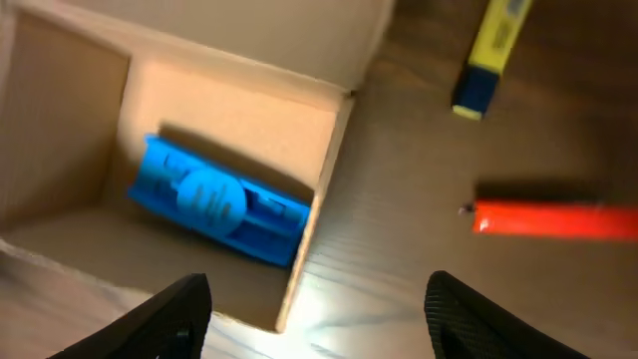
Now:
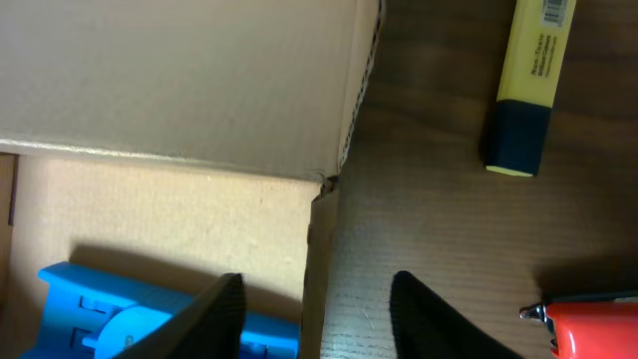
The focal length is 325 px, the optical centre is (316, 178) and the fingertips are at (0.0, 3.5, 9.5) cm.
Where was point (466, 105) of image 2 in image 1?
[447, 66]
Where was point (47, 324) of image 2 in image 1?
[142, 173]
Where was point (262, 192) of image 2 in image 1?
[297, 111]
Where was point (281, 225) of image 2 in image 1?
[306, 137]
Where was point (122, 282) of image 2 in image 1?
[197, 153]
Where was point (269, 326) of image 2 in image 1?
[289, 197]
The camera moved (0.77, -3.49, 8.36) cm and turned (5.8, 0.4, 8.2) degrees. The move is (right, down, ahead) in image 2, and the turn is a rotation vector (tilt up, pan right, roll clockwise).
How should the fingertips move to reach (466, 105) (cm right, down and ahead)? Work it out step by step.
In image 1: (447, 66)
Lens distortion: small
With the camera's turn undone = (447, 66) rotated by (-5.8, -0.4, -8.2) degrees = (426, 85)
Parallax in x = 426 - 466 = -40 px
Pixels from centre = 426 - 316 = 110 px
Depth = (focal length * move right - pixels from centre * move ahead) / parallax = (325 * 0.77 - 110 * 8.36) / (-40) = (250.25 - 919.6) / (-40) = -669.35 / (-40) = 16.7 cm
Right of the camera = (x - centre x) * depth / focal length = (466 - 316) * 16.7 / 325 = 7.7 cm
Down from the camera = (y - centre y) * depth / focal length = (105 - 178) * 16.7 / 325 = -3.8 cm
From the fingertips = (right, down, depth) - fingertips = (7.7, -3.8, 16.7) - (0.0, 3.5, 9.5) = (7.7, -7.3, 7.2) cm
Is that point where the fingertips would close? no
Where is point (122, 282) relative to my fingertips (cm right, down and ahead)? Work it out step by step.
In image 1: (197, 153)
Lens distortion: small
With the camera's turn undone = (197, 153) rotated by (-5.8, -0.4, -8.2) degrees = (194, 203)
Parallax in y = 203 - 282 = -79 px
Pixels from centre = 203 - 178 = 25 px
Depth = (focal length * move down - pixels from centre * move ahead) / parallax = (325 * (-3.49) - 25 * 8.36) / (-79) = (-1134.25 - 209) / (-79) = -1343.25 / (-79) = 17.0 cm
Right of the camera ≈ -10.3 cm
Down from the camera ≈ 5.5 cm
From the fingertips = (right, down, depth) - fingertips = (-10.3, 5.5, 17.0) - (0.0, 3.5, 9.5) = (-10.3, 2.0, 7.5) cm
Is that point where the fingertips would close? no
